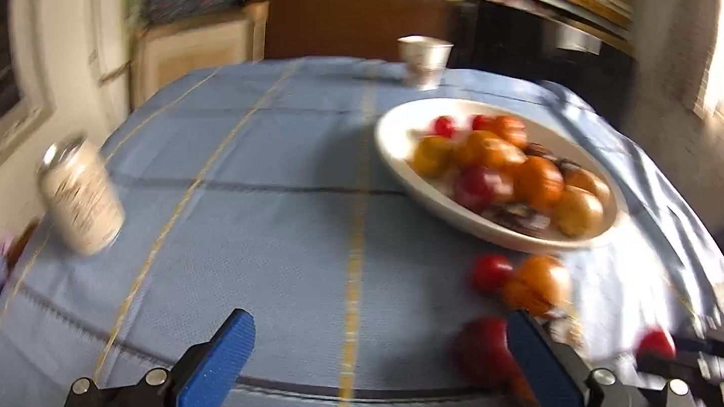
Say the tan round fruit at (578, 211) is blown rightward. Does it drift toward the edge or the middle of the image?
the edge
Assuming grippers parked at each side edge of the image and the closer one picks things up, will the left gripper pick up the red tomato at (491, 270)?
no
